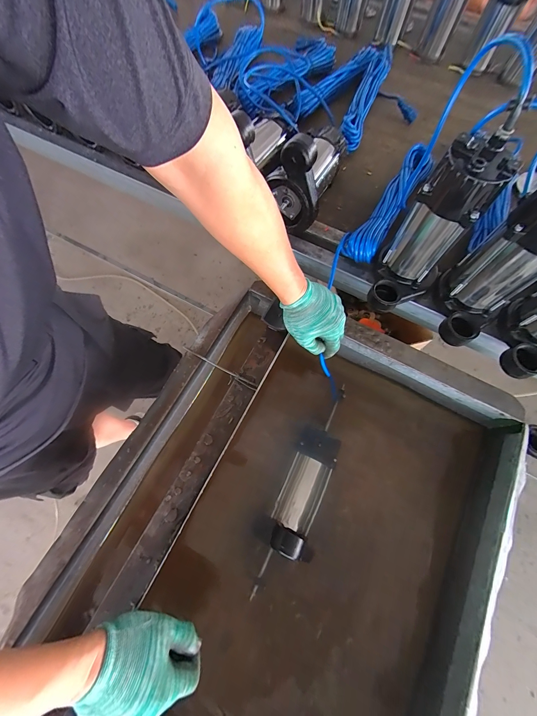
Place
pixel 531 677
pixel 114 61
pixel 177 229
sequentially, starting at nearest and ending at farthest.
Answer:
1. pixel 114 61
2. pixel 531 677
3. pixel 177 229

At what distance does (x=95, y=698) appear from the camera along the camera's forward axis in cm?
28.4

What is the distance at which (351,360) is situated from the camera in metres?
0.609

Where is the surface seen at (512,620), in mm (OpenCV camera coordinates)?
(901, 969, 1027)

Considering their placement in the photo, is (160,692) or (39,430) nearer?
(160,692)

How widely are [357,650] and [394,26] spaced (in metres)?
1.627

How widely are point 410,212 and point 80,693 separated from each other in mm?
719

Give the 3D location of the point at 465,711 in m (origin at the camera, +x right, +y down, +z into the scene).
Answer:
(0.254, 0.456, 0.359)

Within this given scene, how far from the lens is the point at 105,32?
0.168m

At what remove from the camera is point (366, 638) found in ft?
1.518

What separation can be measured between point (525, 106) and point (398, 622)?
0.757m

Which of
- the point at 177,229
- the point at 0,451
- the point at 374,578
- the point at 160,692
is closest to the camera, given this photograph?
the point at 160,692

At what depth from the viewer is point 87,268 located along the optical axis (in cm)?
145.9

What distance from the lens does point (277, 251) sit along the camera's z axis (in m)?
0.366

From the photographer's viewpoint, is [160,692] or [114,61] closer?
[114,61]

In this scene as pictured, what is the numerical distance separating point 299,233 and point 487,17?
0.871m

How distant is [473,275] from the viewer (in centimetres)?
47.1

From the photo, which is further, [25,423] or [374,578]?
[374,578]

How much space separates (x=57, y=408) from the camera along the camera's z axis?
0.411 meters

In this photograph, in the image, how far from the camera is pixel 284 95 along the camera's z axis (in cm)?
74.9

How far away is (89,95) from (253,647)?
0.733 metres

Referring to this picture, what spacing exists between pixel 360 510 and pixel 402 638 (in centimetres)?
18.7

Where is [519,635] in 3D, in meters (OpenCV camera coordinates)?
(0.933, 1.030, 1.035)
